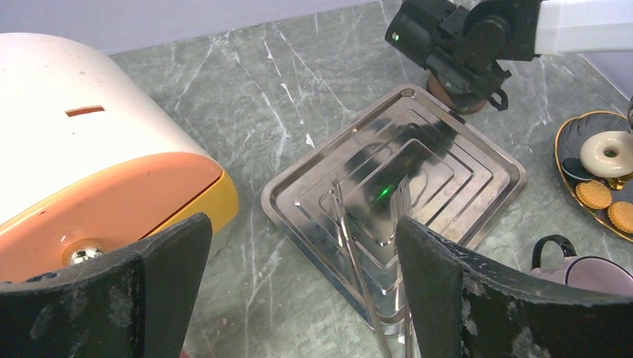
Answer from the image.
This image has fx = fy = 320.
Prompt: Should the end effector go left or right so it's aligned with the mug at pixel <590, 272>?
A. right
B. left
Response: A.

Prompt: How far to go forward till I'm level with the mug at pixel <590, 272>?
A. 23 millimeters
B. 49 millimeters
C. 34 millimeters
D. 72 millimeters
Response: D.

